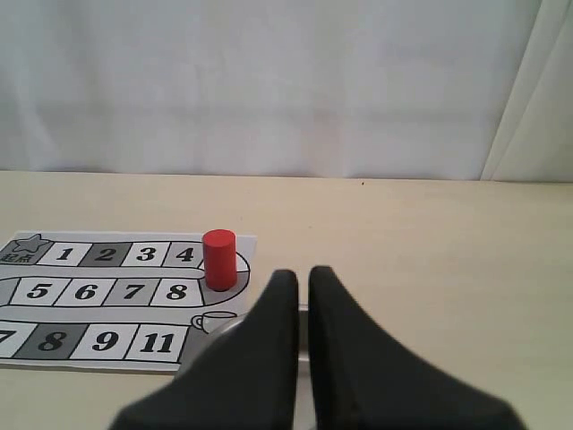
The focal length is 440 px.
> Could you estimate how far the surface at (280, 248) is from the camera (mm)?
535 mm
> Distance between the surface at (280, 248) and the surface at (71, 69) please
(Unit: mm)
413 mm
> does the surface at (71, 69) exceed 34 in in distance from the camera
No
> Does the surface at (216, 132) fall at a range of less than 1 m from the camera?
Yes
